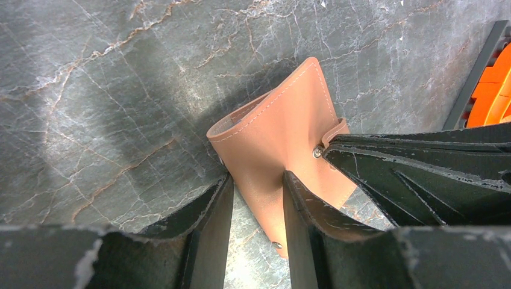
Aligning the TCP with the orange toy requires a shift to the right.
The orange toy lies at roughly 23.8 cm from the camera.
